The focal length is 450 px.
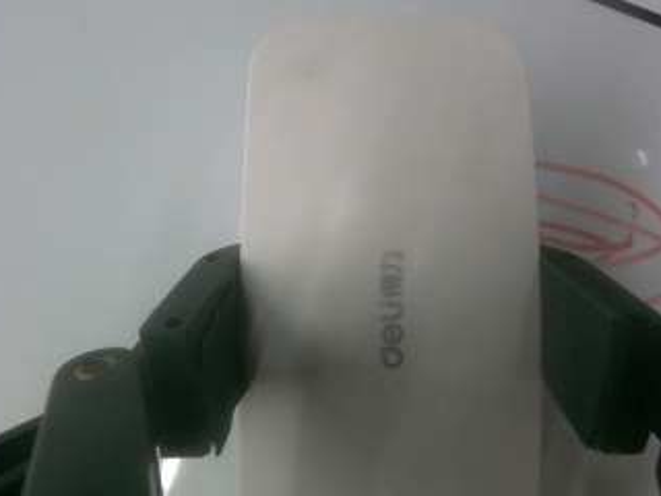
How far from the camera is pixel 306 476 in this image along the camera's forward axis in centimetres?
8.6

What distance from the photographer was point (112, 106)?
0.420 feet

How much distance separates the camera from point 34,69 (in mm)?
129

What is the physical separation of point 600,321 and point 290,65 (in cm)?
7.6

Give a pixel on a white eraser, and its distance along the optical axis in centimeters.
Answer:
(391, 267), 8.9 centimeters

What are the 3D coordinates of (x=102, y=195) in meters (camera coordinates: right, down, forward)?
(-0.064, -0.015, 0.126)

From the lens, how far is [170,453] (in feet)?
0.24

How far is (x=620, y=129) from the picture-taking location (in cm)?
11.8

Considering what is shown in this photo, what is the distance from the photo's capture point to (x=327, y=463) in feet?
0.28

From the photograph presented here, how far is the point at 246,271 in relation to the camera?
9.0 centimetres

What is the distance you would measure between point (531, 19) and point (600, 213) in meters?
0.06

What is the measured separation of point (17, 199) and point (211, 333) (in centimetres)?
9.2

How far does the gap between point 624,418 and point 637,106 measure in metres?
0.09

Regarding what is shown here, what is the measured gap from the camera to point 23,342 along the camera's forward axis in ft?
0.42

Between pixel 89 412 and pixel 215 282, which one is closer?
pixel 89 412

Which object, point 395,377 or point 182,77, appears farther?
point 182,77

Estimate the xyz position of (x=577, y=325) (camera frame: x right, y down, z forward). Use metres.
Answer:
(0.042, 0.013, 0.075)

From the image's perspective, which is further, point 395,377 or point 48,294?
point 48,294
